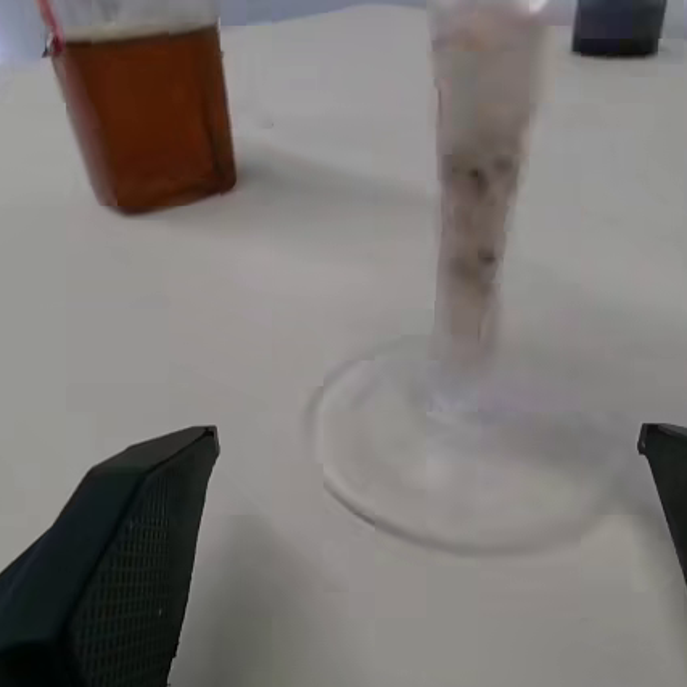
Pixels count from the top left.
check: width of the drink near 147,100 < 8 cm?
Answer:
yes
